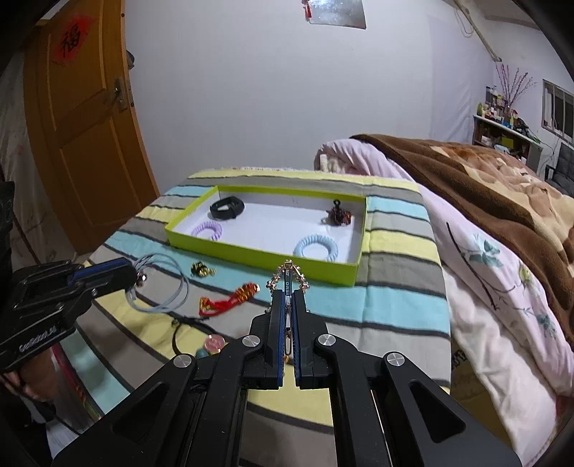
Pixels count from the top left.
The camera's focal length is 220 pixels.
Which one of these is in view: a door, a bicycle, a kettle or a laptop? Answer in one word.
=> Door
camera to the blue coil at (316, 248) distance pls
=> About 11 inches.
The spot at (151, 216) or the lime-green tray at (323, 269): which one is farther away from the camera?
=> The spot at (151, 216).
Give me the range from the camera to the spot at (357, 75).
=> About 42 inches.
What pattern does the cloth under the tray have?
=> Wide coloured stripes
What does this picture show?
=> A black gripper reaches over a striped surface in a bedroom-like room, with a shallow tray and assorted rings and trinkets laid out on it.
